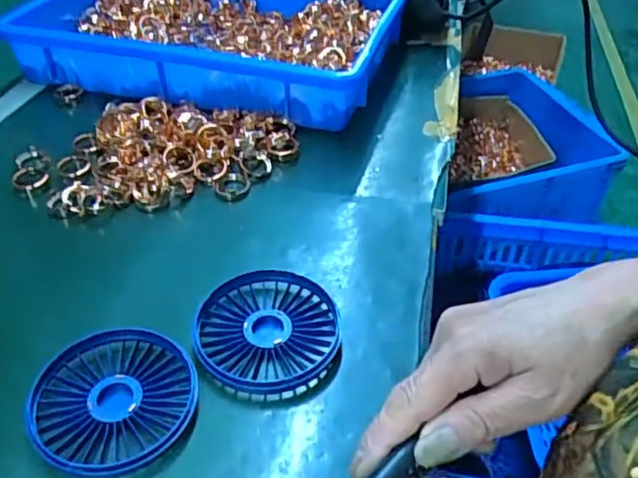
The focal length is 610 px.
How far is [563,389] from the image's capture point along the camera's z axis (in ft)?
0.896

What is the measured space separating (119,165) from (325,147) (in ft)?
0.560

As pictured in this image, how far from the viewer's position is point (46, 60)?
54.3cm

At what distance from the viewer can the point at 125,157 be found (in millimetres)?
466

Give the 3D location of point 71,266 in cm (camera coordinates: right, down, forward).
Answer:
(-16.9, 1.9, 41.1)

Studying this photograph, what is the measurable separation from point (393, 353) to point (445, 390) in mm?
88

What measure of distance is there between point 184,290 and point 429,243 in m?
0.175

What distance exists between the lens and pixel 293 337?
1.196 ft

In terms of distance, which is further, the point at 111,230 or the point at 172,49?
the point at 172,49

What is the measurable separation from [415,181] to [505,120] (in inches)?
41.66

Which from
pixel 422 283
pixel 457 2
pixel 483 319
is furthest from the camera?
pixel 457 2

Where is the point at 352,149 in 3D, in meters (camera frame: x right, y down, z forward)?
(0.029, -0.077, 0.521)

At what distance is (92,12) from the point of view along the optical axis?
618 mm

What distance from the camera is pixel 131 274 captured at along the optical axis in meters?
0.394

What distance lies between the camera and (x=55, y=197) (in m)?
0.446

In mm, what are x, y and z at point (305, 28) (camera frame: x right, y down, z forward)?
(-14, -218, 622)

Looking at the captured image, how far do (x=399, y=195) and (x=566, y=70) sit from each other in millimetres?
1508

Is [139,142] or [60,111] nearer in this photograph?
[139,142]

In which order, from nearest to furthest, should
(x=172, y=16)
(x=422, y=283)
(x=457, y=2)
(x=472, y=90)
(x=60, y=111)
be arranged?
(x=422, y=283), (x=60, y=111), (x=172, y=16), (x=457, y=2), (x=472, y=90)

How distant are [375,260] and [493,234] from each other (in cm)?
61.6

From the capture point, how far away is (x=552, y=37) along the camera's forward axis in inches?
70.45

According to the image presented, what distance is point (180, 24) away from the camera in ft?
2.118
